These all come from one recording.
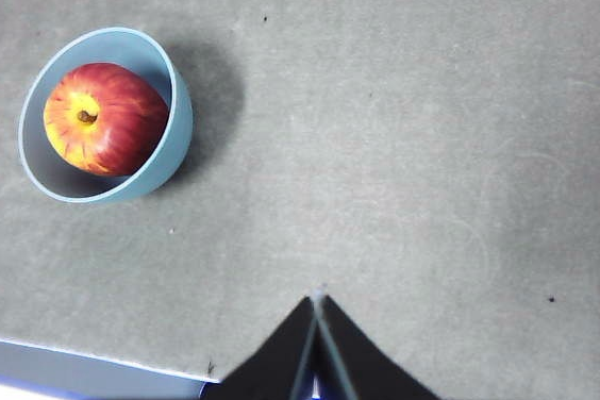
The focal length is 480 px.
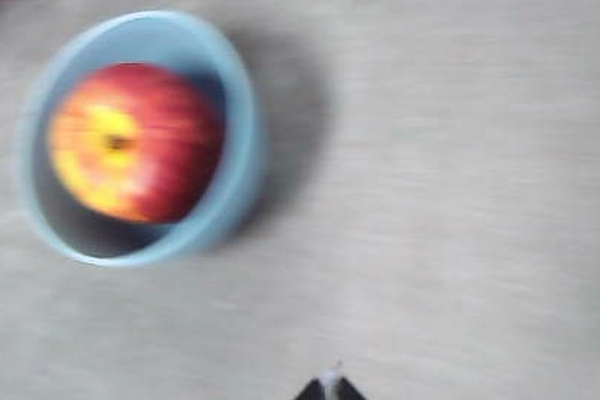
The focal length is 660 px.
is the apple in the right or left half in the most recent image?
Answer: Left
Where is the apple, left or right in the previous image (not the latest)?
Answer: Left
